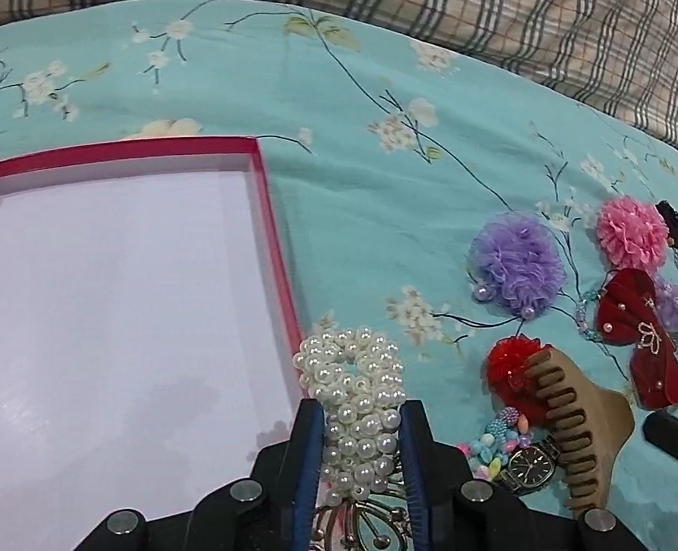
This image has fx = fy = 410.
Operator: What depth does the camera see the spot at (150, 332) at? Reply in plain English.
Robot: 20.8 cm from the camera.
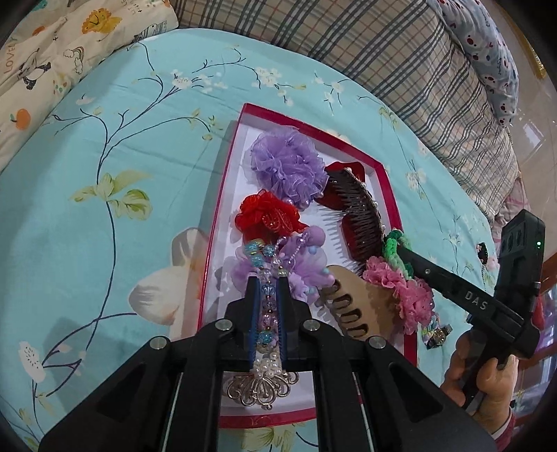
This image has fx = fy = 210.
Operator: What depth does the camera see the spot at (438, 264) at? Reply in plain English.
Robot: 30.0 cm from the camera.
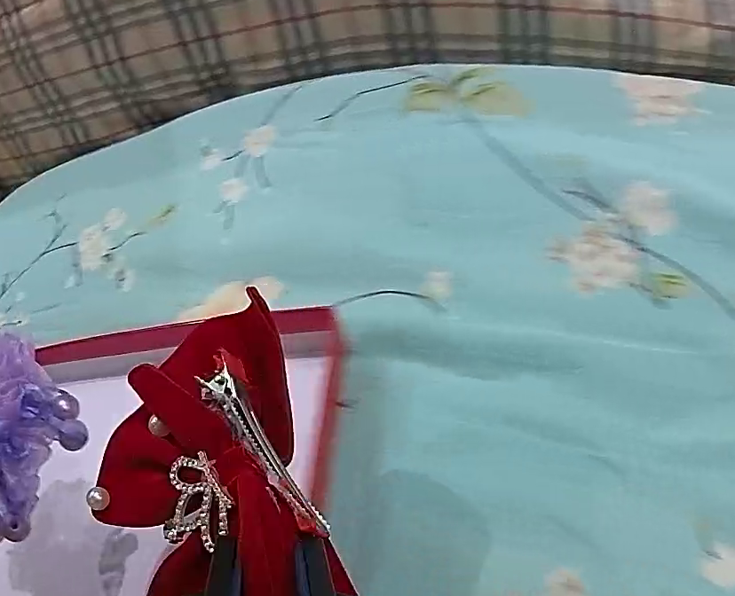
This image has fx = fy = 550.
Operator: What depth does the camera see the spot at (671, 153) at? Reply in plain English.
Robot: 28.0 cm from the camera.
